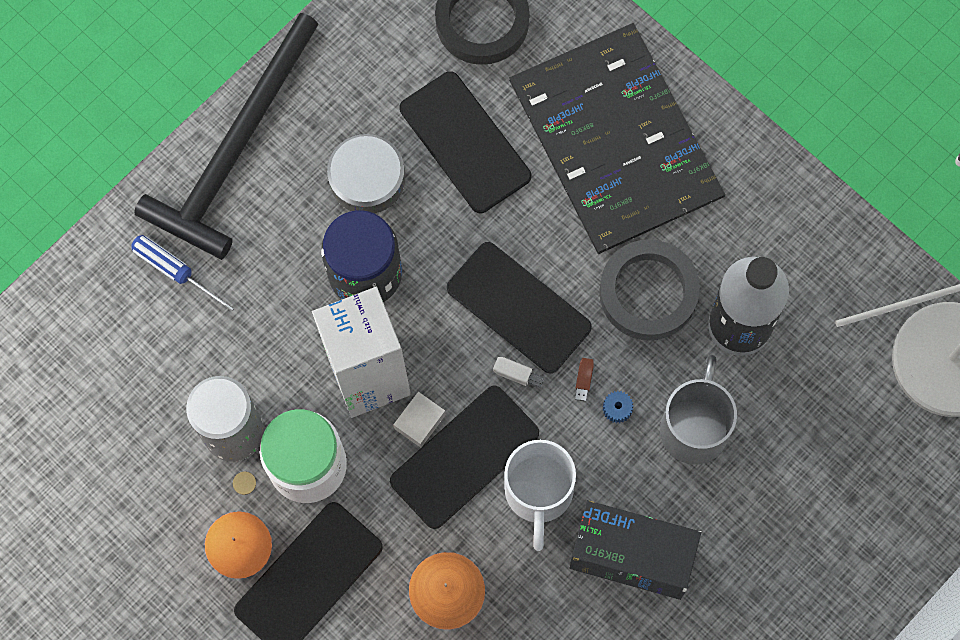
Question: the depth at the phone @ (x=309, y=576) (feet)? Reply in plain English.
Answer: From the lens, the phone @ (x=309, y=576) is about 6.8 feet away.

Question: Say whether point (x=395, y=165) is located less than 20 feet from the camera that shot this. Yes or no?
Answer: yes

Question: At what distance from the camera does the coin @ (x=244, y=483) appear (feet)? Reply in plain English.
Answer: The camera is separated from the coin @ (x=244, y=483) by 6.9 feet.

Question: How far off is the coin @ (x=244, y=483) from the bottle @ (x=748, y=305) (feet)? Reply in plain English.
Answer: From the bottle @ (x=748, y=305) to the coin @ (x=244, y=483) it is 1.9 feet.

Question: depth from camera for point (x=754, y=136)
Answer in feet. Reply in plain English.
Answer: The camera sees point (x=754, y=136) at a depth of 7.3 feet.

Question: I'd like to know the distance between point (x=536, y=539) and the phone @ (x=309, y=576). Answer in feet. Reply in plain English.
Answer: As the crow flies, point (x=536, y=539) to the phone @ (x=309, y=576) is 0.8 feet.

